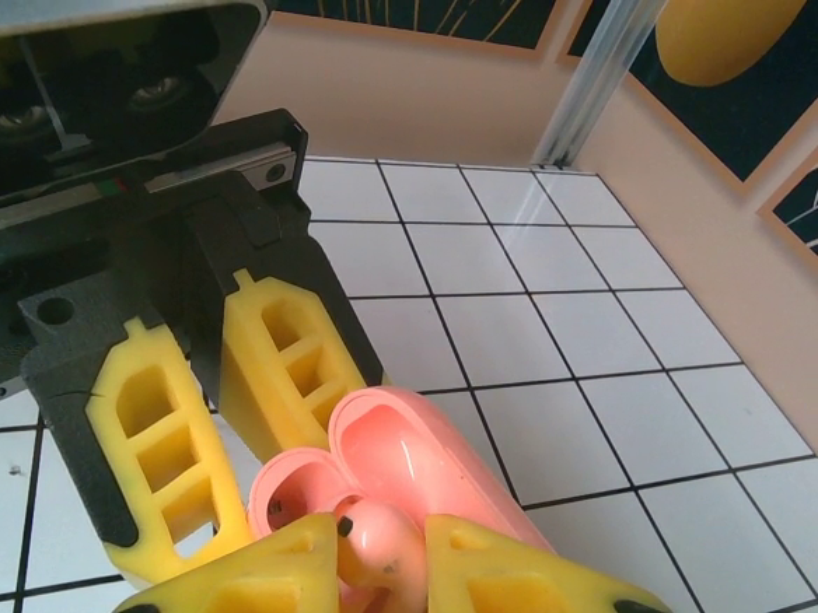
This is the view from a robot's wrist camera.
(1) Compared with panning left, does panning the camera right carry less or more chance of the tile at (738, 570) blocking the middle of the view?
A. more
B. less
Solution: A
(2) Suppose the earbud at (380, 542) is rotated so it points at the tile at (738, 570). Does it then point right or left in the camera's view?
A. left
B. right
Solution: B
